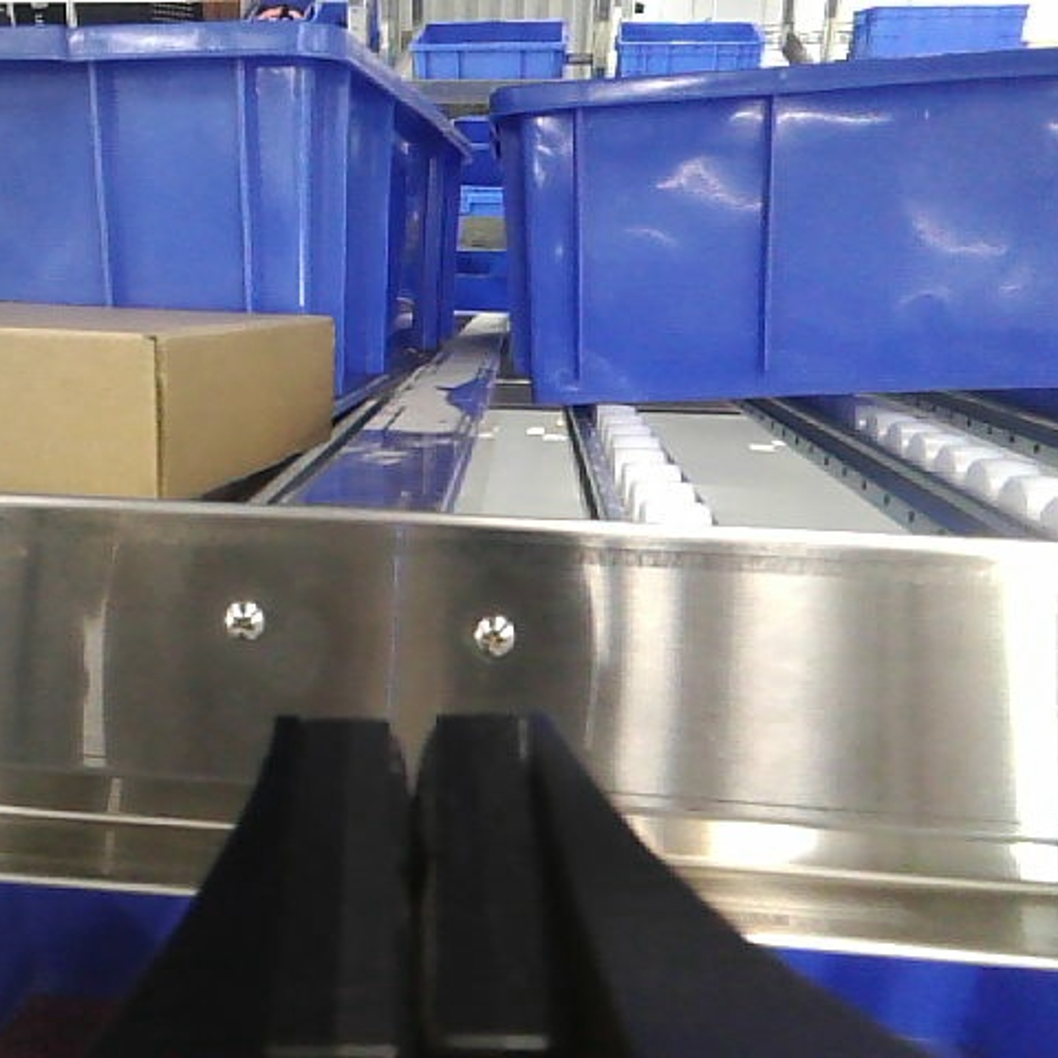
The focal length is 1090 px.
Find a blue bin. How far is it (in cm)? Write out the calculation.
Location: (838, 225)
Opposite edges: (798, 66), (809, 392)
Apparent span = √((809 − 798)² + (392 − 66)²) = 326 px
Actual span ≈ 17.2 cm
Depth = focal length × actual span ÷ apparent span = 1090 × 17.2 ÷ 326 = 57.5 cm
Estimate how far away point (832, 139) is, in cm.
57.5
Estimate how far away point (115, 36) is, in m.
0.46
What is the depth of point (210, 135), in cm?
47.5
